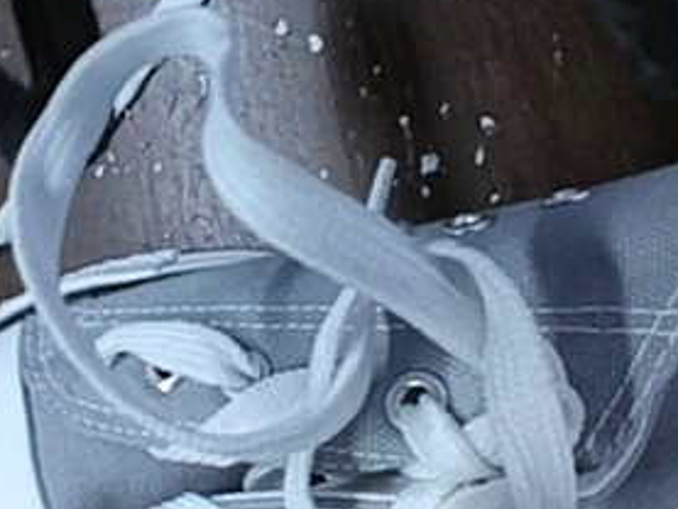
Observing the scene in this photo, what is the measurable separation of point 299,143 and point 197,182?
1.09 inches

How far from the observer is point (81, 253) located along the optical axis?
21.0 centimetres

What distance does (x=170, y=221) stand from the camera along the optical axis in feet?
0.66

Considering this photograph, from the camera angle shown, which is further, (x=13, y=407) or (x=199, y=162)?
(x=199, y=162)

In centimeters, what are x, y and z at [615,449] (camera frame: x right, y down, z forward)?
(3.8, 2.8, 10.9)

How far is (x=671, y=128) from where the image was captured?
166 millimetres

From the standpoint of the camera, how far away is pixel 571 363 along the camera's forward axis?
113mm

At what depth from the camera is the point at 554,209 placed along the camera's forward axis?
0.414 feet

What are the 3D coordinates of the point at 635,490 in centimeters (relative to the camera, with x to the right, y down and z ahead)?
(5.0, 4.2, 13.5)

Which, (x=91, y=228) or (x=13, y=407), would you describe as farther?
(x=91, y=228)

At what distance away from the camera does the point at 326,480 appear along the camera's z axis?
0.415 ft

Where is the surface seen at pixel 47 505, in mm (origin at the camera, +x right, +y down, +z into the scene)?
(-59, 52, 158)

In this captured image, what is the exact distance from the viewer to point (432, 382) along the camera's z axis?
0.12m

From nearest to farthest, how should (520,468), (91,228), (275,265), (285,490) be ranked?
1. (520,468)
2. (285,490)
3. (275,265)
4. (91,228)

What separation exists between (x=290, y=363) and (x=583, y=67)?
0.302 feet

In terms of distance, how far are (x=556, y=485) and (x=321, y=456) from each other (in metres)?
0.04

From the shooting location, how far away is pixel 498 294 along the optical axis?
10.0cm

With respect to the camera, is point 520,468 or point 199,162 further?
point 199,162

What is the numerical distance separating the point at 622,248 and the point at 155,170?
12.6 cm

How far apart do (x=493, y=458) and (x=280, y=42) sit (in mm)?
118

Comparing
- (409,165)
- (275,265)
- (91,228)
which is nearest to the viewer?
(275,265)

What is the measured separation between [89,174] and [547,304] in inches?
5.32

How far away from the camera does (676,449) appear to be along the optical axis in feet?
0.43
